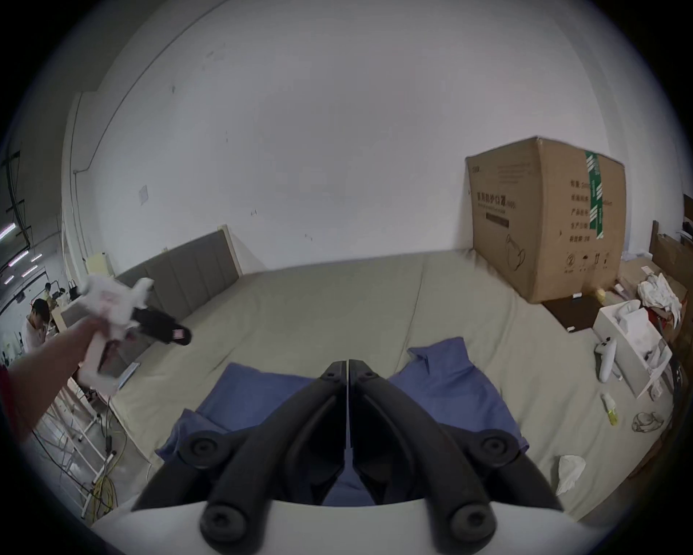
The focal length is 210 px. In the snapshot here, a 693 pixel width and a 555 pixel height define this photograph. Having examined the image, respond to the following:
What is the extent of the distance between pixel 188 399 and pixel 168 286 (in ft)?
2.266

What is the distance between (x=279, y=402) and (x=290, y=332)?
26.7cm

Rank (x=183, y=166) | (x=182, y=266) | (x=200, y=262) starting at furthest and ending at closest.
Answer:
(x=183, y=166), (x=200, y=262), (x=182, y=266)

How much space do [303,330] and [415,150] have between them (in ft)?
3.152

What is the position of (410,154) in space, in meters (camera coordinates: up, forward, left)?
(0.612, 0.882, -0.321)

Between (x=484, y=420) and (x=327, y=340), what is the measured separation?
1.372 ft

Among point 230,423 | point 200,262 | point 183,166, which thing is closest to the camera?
point 230,423

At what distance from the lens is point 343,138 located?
0.907 metres

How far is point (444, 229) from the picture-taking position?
100.2 centimetres

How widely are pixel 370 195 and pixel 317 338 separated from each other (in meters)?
0.775

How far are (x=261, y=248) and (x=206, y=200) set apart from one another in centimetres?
57.9

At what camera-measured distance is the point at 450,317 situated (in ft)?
1.702

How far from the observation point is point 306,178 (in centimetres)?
103.1

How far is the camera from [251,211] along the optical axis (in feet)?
3.838

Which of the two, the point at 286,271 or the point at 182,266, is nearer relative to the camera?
the point at 182,266

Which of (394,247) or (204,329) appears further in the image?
(394,247)

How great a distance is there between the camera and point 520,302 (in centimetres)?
48.8

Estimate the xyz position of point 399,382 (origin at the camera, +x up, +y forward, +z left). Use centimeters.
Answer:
(-20.4, 36.0, -10.3)

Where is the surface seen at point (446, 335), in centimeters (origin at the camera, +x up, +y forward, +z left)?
(-14.3, 46.0, -24.6)

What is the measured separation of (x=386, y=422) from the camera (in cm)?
6.0

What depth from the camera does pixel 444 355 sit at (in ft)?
1.296

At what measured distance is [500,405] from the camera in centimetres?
25.1

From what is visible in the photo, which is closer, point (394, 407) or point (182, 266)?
point (394, 407)
